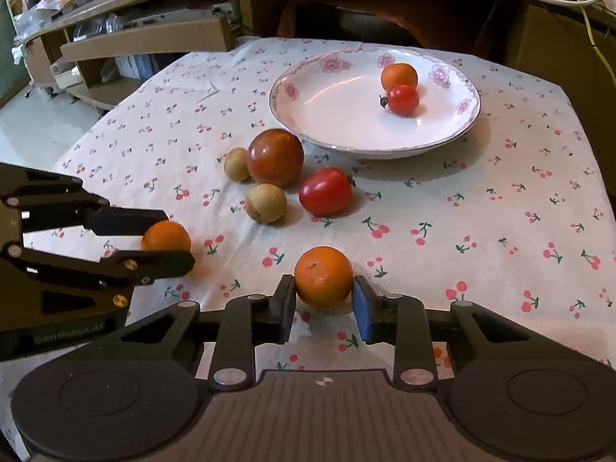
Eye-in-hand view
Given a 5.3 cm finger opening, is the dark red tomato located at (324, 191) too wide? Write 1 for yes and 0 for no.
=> 0
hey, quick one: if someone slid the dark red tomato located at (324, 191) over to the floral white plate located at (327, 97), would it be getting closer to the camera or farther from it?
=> farther
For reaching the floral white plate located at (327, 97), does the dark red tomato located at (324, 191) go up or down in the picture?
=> up
